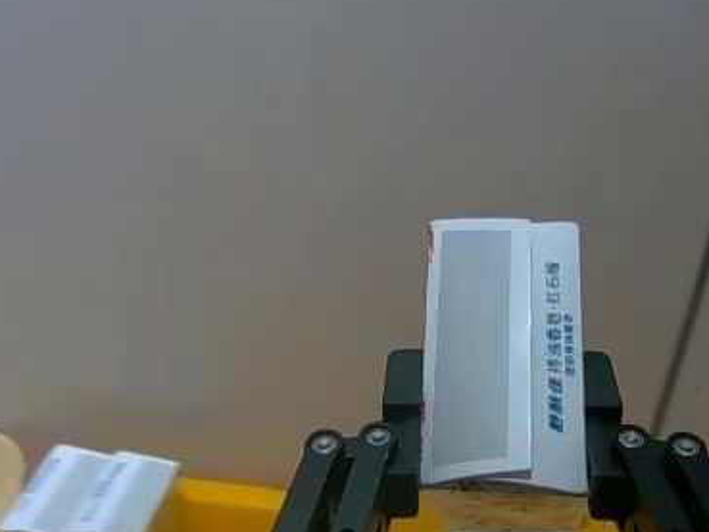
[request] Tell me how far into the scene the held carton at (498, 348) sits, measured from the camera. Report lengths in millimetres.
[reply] 157 millimetres
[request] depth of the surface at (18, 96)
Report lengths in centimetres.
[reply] 37.9 centimetres
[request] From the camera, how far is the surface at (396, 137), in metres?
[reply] 0.353 metres
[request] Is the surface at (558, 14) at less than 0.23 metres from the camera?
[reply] nope
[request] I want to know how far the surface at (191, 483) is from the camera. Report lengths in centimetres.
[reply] 47.4 centimetres
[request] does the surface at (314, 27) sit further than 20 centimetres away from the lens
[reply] yep
